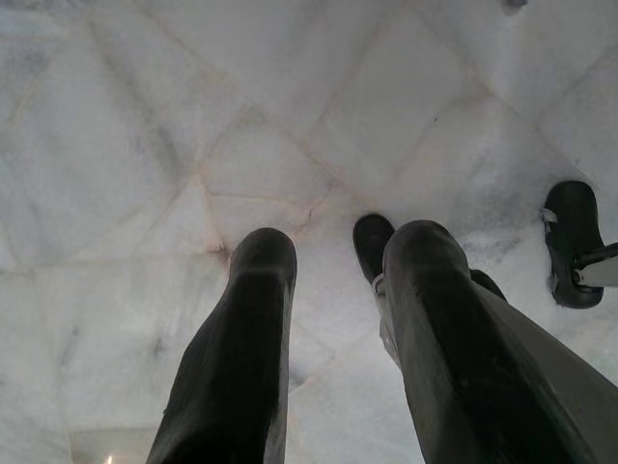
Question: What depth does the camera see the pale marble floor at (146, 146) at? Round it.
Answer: 59cm

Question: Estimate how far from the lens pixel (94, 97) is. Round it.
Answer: 59cm

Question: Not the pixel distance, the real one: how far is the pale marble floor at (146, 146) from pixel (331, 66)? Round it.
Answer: 30cm

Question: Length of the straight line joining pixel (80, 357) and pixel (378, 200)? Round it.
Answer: 55cm

